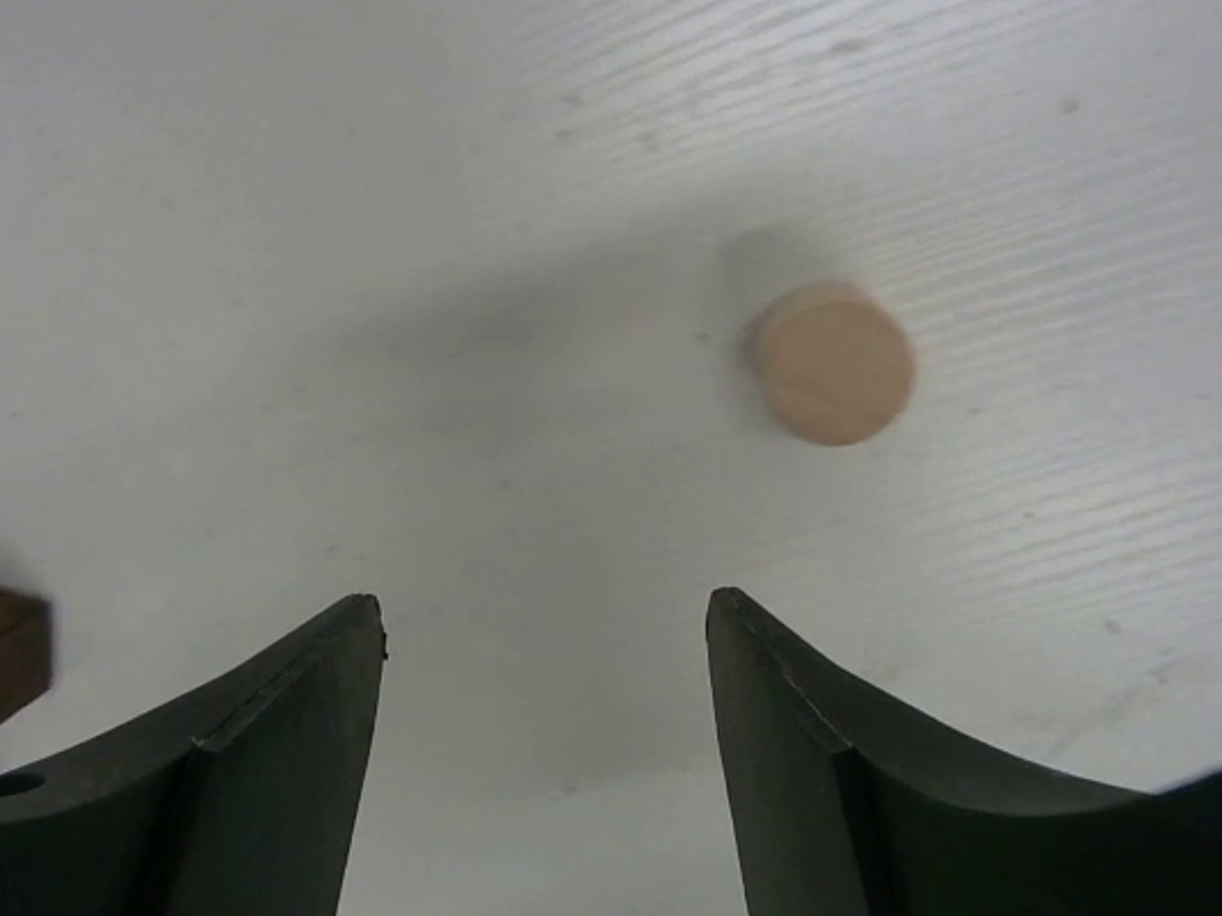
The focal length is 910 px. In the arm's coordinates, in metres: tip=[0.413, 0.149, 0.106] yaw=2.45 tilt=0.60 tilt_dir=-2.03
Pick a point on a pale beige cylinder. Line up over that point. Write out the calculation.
Pale beige cylinder: at (834, 364)
Spot straight below the gripper: (603, 481)
Gap right in the image ≈ 0.049 m
Gap up in the image ≈ 0.033 m
Image right, in the arm's axes = (cos(yaw), sin(yaw)) = (cos(2.45), sin(2.45)) = (-0.770, 0.638)
Image up, in the arm's axes = (-sin(yaw), cos(yaw)) = (-0.638, -0.770)
Move = gap right × image right + gap up × image up = 0.049 × (-0.770, 0.638) + 0.033 × (-0.638, -0.770) = (-0.059, 0.006) m
Target = tip + move = (0.413, 0.149) + (-0.059, 0.006) = (0.354, 0.155) m
Distance to move = √((-0.059)² + 0.006²) = 0.059 m
Lined up before moving (within 0.02 m)? 0.059 ≥ 0.02, so no
